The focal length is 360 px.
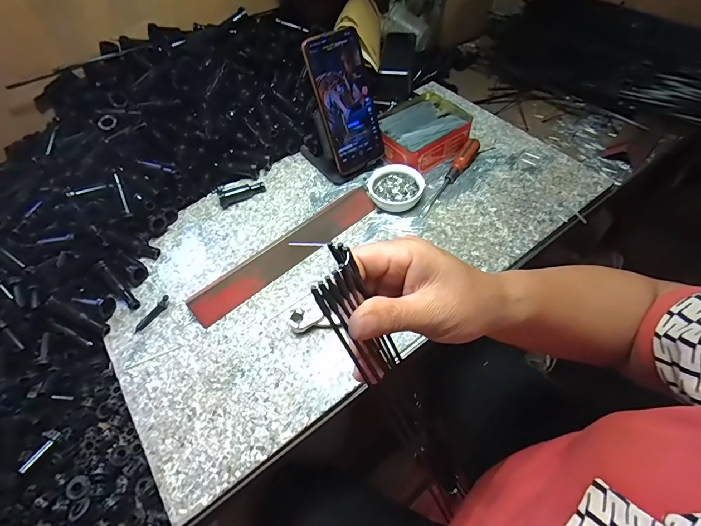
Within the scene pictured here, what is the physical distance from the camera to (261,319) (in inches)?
16.41

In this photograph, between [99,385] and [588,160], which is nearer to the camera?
[99,385]

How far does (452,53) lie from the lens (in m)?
0.761

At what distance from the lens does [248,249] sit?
0.477 metres

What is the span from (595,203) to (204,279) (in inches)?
20.77

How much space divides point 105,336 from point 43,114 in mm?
394

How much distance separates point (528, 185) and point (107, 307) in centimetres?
56.4

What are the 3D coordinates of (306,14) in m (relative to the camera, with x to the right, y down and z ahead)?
(-0.078, -0.440, 0.645)

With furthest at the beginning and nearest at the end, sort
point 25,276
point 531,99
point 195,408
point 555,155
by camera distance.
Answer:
point 531,99 → point 555,155 → point 25,276 → point 195,408

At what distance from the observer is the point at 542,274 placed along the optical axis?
295 millimetres

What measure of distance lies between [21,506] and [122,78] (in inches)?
21.52

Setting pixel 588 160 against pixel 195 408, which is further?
pixel 588 160

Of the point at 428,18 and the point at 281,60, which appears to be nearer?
the point at 281,60

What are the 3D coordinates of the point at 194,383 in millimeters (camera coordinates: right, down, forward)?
(-163, 126, 380)

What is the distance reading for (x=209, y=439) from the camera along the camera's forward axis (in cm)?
34.7

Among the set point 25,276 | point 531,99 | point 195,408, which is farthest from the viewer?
point 531,99

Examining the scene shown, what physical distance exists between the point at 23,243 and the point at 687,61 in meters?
0.972

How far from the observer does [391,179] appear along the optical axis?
52.3 cm

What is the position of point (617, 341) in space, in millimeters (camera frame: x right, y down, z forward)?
(228, 67, 311)

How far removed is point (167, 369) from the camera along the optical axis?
15.40 inches

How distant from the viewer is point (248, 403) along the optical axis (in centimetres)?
36.4

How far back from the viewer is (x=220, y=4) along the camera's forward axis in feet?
2.031

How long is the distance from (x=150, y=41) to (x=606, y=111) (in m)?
0.759
